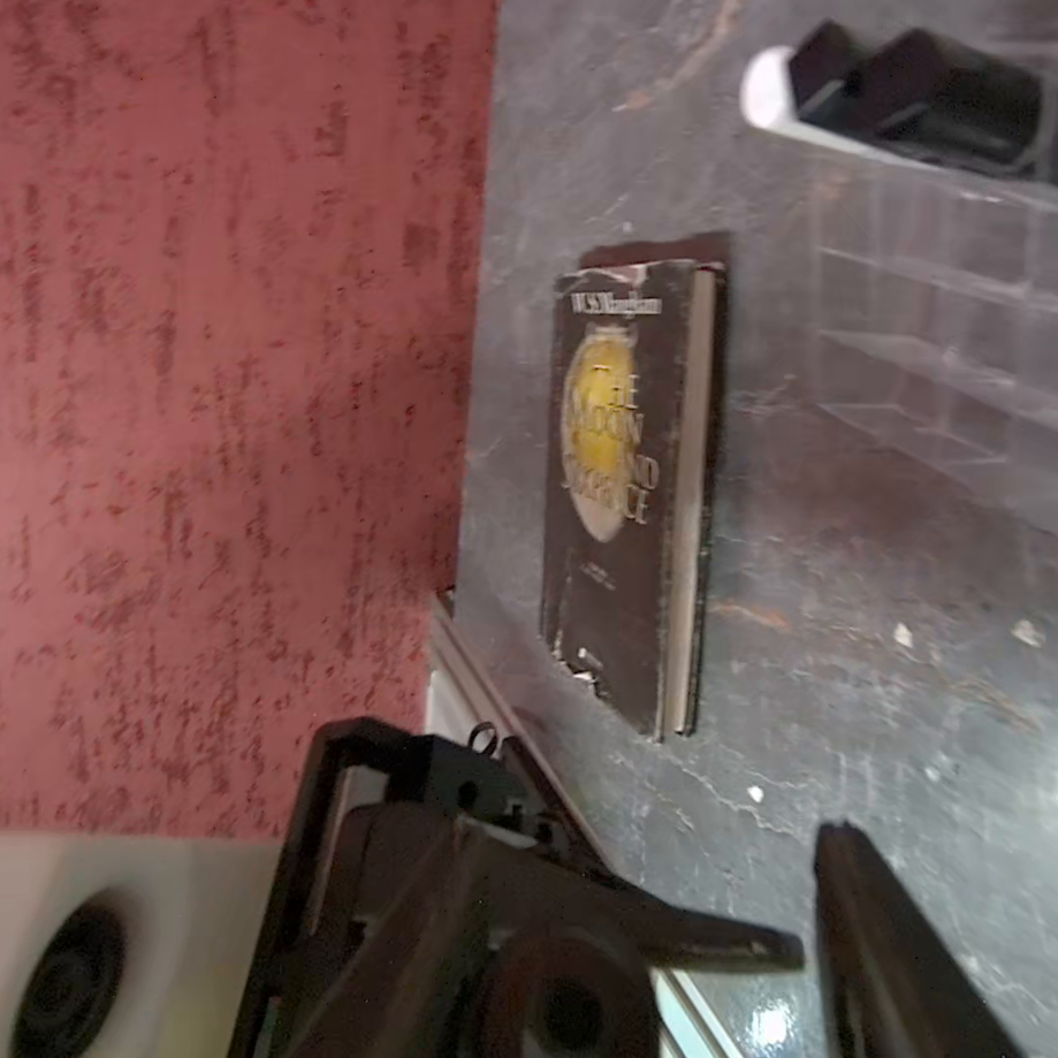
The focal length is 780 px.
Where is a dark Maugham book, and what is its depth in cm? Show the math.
Pixel: (636, 317)
Opposite edges: (613, 705), (641, 263)
Apparent size = √((641 - 613)² + (705 - 263)²) = 443 px
Physical size ≈ 21.4 cm
Distance from the camera = focal length · physical size / apparent size = 780 · 21.4 / 443 = 37.7 cm
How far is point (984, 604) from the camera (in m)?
0.249
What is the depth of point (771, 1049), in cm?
33.6
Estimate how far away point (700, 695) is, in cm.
38.0
